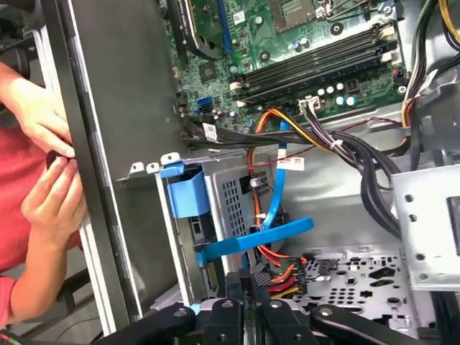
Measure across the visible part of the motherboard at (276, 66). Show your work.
Real size ≈ 25.5 cm
Edges: (174, 66), (404, 66)
Size in pixels = 404 − 174 = 230 px
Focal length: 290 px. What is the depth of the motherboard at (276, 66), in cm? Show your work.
Depth = focal length × real size ÷ size in pixels = 290 × 25.5 ÷ 230 = 32.2 cm
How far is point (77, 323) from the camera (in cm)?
155.5
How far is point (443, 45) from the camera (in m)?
0.247
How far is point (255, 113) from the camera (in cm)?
32.2
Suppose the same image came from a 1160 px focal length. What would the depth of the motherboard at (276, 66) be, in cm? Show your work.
Depth = focal length × real size ÷ size in pixels = 1160 × 25.5 ÷ 230 = 128.6 cm
